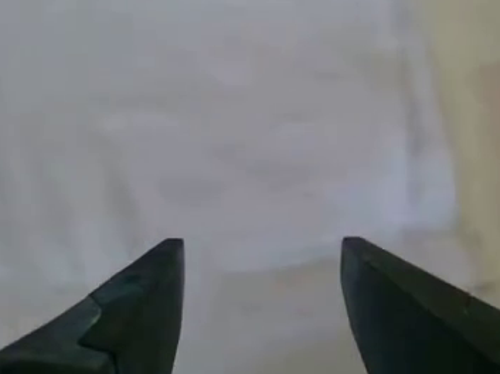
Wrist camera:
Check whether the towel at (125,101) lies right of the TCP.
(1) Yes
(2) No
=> 2
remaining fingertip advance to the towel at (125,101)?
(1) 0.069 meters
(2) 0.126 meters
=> 1
